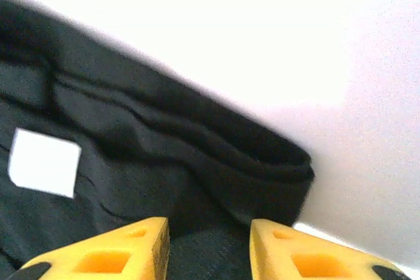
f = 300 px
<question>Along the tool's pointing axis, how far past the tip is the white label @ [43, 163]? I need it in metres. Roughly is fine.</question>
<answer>0.04</answer>
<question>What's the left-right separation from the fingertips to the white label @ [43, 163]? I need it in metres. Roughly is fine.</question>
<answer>left 0.07</answer>
